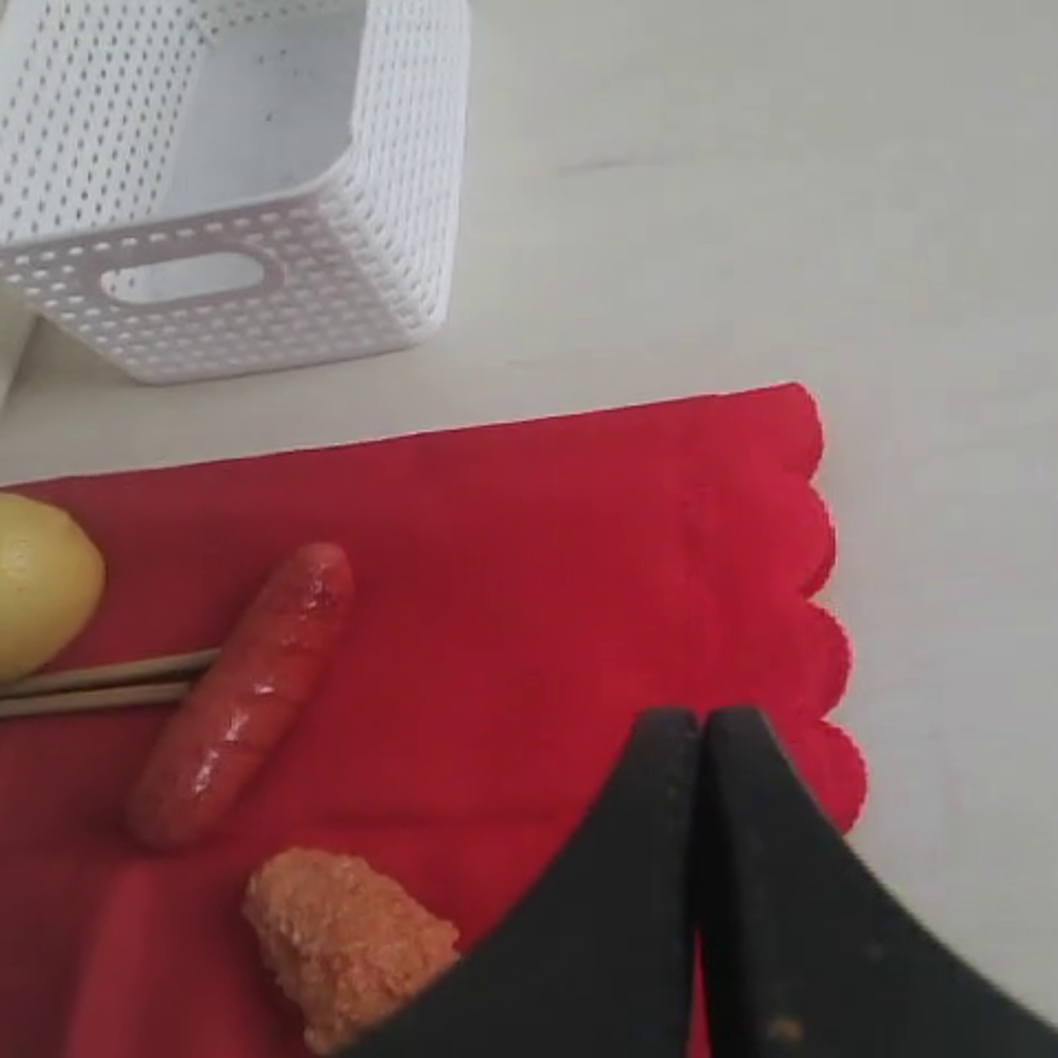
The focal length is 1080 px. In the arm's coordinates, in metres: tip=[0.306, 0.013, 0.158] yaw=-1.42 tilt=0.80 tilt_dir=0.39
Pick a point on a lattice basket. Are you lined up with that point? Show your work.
Lattice basket: at (225, 175)
Spot straight below the gripper: (842, 897)
Gap right in the picture ≈ -0.245 m
Gap up in the picture ≈ 0.283 m
Picture right, in the arm's axes = (cos(yaw), sin(yaw)) = (cos(-1.42), sin(-1.42)) = (0.150, -0.989)
Picture up, in the arm's axes = (-sin(yaw), cos(yaw)) = (0.989, 0.150)
Move = gap right × picture right + gap up × picture up = -0.245 × (0.150, -0.989) + 0.283 × (0.989, 0.150) = (0.243, 0.285) m
Target = tip + move = (0.306, 0.013) + (0.243, 0.285) = (0.549, 0.298) m
Distance to move = √(0.243² + 0.285²) = 0.375 m
Lined up (within 0.02 m)? 0.375 ≥ 0.02, so no
